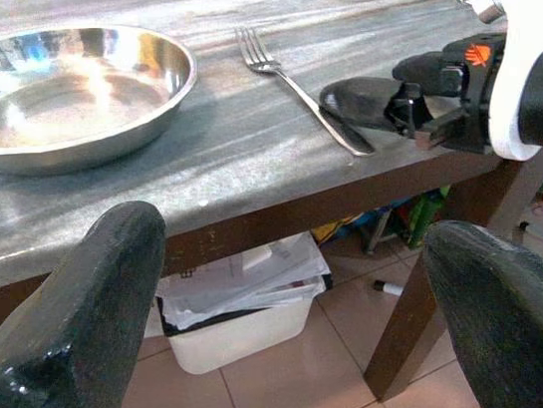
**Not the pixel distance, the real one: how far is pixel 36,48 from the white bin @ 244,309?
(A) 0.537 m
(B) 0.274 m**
A

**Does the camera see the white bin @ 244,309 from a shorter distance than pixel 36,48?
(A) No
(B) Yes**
A

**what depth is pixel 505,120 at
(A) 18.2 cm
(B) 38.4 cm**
A

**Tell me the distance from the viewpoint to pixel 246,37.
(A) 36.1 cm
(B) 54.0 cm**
A

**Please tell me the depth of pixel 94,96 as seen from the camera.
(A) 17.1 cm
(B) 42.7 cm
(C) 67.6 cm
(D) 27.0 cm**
D

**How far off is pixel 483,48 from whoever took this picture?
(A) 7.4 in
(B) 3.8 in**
A

